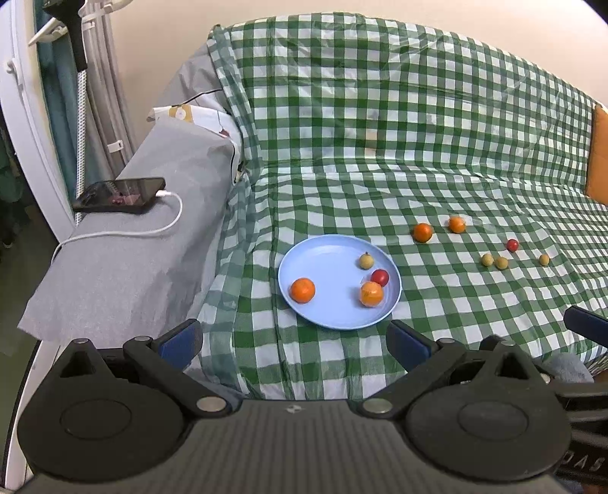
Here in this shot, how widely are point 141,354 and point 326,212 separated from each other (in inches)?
20.99

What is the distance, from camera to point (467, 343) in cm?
36.1

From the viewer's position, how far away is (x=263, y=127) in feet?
2.224

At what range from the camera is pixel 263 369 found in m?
0.346

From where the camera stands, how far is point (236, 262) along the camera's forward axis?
1.464 ft

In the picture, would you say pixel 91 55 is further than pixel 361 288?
Yes

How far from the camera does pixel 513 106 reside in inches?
23.79

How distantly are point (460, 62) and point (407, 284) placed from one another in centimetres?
66.9

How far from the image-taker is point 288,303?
395 millimetres

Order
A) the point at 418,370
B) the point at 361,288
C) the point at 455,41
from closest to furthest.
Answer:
1. the point at 418,370
2. the point at 361,288
3. the point at 455,41

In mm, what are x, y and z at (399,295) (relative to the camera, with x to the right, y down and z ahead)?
(156, 64, 405)

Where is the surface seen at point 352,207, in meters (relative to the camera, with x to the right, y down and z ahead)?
(0.124, -0.101, 0.607)

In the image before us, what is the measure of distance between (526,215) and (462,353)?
778 mm

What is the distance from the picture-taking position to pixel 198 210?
0.431 meters

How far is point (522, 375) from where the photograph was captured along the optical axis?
6.3 centimetres

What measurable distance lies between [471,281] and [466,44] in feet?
2.244

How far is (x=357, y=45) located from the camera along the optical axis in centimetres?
56.9

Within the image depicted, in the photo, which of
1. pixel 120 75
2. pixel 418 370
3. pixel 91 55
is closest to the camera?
pixel 418 370

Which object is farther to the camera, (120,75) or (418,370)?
(120,75)

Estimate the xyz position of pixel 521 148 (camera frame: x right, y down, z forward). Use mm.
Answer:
(751, -350, 666)

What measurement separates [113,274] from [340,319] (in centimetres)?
30.9

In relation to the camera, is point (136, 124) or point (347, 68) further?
point (136, 124)

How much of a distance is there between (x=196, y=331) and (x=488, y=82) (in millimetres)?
949
